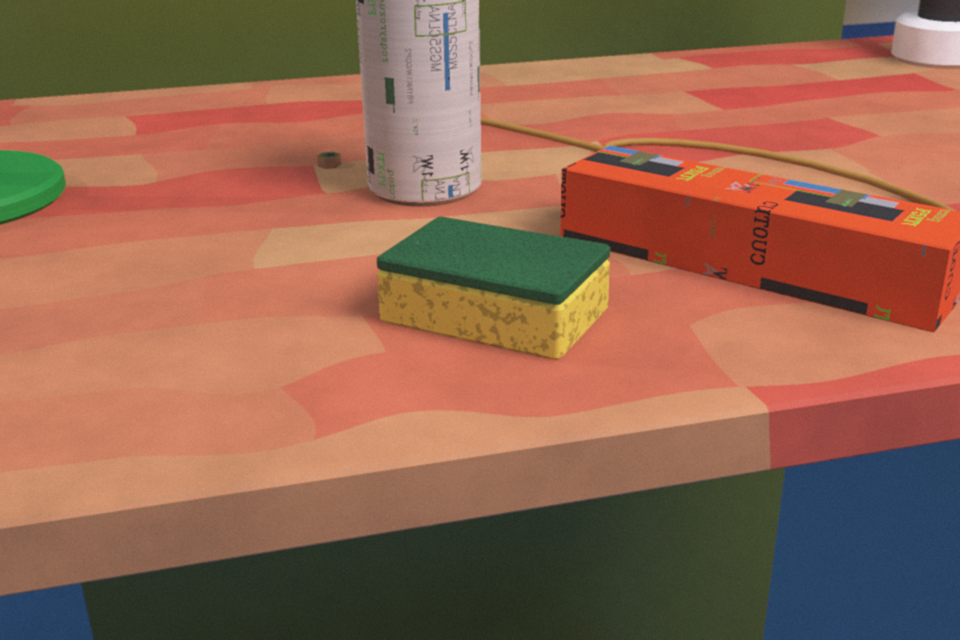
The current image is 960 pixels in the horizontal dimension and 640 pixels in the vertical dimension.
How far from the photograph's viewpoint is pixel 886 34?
5.344 meters

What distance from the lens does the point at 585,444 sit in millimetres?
388

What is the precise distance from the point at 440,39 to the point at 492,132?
0.574 ft

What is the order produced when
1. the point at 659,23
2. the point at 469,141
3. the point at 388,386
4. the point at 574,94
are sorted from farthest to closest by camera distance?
1. the point at 659,23
2. the point at 574,94
3. the point at 469,141
4. the point at 388,386

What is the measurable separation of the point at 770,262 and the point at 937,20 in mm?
506

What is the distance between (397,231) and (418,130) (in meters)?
0.057

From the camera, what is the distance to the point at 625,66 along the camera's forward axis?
2.958 feet

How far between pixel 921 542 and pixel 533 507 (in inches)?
61.28

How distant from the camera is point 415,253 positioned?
460mm

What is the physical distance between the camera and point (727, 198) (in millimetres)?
494

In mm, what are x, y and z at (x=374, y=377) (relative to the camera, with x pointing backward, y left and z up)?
(-427, 42, -23)

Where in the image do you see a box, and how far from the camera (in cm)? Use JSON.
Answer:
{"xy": [769, 233], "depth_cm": 48.3}

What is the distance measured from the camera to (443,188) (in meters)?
0.596

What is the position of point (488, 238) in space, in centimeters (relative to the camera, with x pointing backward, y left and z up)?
(-47.4, -0.4, 3.6)

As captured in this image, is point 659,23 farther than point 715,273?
Yes

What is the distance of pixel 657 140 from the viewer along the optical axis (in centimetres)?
69.6

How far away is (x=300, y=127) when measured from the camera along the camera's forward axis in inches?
29.57

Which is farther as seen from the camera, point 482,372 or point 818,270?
point 818,270

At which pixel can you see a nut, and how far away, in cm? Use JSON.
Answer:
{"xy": [329, 160], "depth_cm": 66.5}
